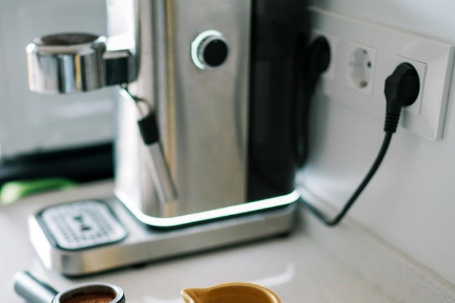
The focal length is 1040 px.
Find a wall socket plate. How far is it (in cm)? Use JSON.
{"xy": [380, 66], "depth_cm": 107.4}
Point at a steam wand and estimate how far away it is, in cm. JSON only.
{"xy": [153, 147], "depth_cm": 113.9}
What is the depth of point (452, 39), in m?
0.991
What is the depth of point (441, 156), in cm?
103.1
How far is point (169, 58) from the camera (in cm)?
110.5
